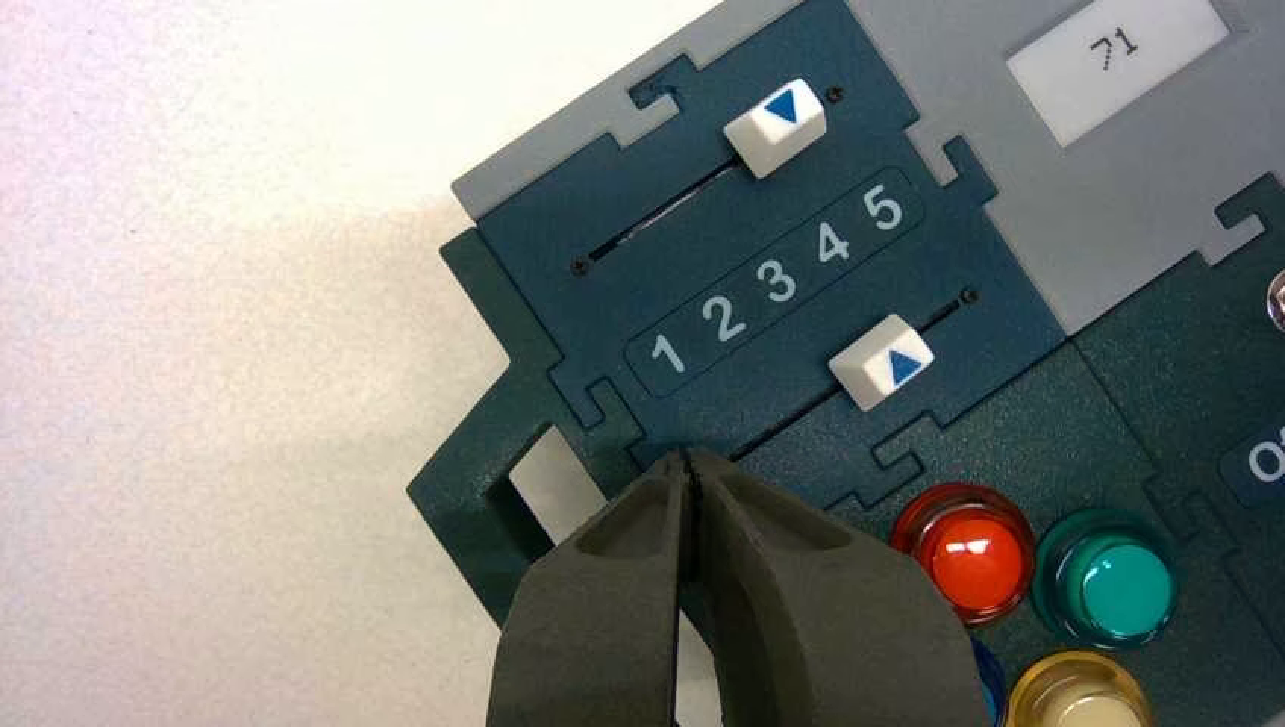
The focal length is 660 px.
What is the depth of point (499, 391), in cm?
13.9
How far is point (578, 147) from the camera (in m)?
0.138
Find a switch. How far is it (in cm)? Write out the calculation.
Position in the image: (778, 127)
Edge pixels: (739, 155), (819, 99)
Apparent size = √((819 − 739)² + (155 − 99)²) = 98 px
True size ≈ 1.8 cm
Distance from the camera = focal length × true size ÷ apparent size = 660 × 1.8 ÷ 98 = 12.1 cm
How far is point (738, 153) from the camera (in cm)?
13.9
